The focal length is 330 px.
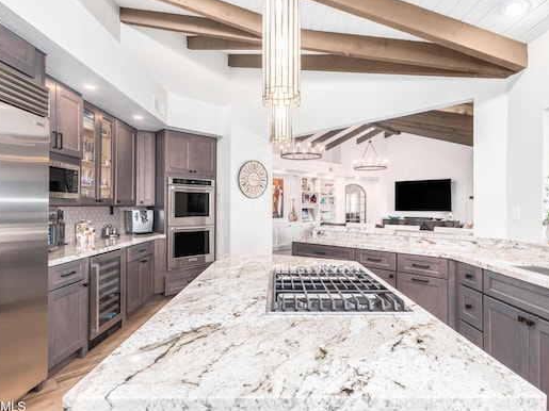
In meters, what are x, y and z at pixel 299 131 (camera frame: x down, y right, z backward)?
(-1.08, 0.36, -4.74)

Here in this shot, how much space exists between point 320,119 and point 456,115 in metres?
3.13

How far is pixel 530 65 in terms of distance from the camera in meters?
2.64

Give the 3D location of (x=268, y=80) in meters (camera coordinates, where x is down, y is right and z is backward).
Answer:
(-0.53, -0.02, -1.39)

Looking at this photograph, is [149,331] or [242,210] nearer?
[149,331]

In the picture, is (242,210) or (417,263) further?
(242,210)

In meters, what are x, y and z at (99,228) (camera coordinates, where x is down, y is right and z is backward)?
(0.26, -2.00, -3.90)

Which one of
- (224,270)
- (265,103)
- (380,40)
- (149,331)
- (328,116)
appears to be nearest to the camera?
(149,331)

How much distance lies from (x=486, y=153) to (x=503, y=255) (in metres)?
1.05

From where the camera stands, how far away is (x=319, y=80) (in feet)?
14.6

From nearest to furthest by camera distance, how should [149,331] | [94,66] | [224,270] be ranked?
[149,331]
[224,270]
[94,66]

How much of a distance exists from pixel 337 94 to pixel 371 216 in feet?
26.3

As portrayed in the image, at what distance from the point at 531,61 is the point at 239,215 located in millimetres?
3645

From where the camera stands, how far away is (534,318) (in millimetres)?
1794

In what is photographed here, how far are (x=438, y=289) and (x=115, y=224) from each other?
3692 millimetres

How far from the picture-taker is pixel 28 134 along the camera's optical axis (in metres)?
2.03

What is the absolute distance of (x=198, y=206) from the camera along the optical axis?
4624 millimetres

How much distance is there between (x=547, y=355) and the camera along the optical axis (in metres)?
1.70

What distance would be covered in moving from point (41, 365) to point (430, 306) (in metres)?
2.93

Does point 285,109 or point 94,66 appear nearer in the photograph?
point 285,109

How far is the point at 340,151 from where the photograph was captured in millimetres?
11423

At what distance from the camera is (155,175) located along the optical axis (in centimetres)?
438

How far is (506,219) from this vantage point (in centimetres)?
290
